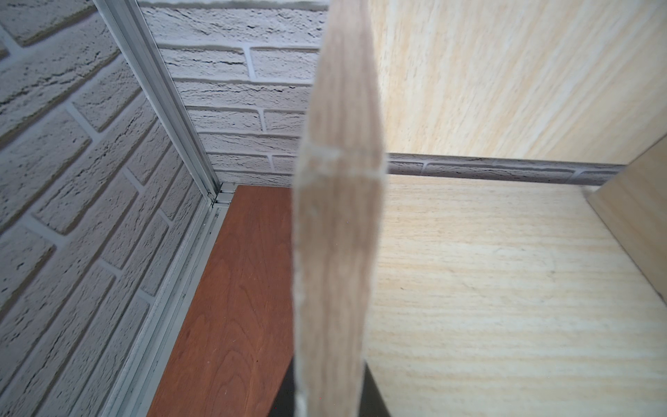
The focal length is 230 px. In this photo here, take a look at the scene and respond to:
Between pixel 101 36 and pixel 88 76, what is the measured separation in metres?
0.056

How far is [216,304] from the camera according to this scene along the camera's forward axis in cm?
37.4

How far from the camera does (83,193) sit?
28.7 centimetres

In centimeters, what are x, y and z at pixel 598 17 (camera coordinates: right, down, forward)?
(11.6, -7.9, 10.0)

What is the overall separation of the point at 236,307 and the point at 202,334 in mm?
56

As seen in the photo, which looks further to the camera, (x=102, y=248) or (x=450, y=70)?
(x=102, y=248)

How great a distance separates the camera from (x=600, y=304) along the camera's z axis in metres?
0.127

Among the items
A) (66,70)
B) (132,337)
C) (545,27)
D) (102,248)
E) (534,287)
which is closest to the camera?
(545,27)

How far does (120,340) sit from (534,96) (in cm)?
53.4

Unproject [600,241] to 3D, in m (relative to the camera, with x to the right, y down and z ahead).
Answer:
(0.183, 0.017, 0.157)

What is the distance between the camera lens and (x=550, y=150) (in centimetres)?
14.7

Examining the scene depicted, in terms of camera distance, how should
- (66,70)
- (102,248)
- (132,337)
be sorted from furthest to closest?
(132,337) → (102,248) → (66,70)

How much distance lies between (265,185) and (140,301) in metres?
0.301

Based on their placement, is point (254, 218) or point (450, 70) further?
point (254, 218)

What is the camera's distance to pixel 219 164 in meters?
0.516

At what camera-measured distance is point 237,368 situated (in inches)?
12.83

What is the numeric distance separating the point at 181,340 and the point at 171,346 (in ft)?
0.128

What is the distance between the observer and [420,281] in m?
0.138

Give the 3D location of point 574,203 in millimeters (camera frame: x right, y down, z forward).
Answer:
(188, -7, 179)

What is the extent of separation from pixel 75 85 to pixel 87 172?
0.309ft

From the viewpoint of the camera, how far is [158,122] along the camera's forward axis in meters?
0.395

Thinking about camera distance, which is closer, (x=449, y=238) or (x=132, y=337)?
(x=449, y=238)

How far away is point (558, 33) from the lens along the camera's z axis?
103 mm
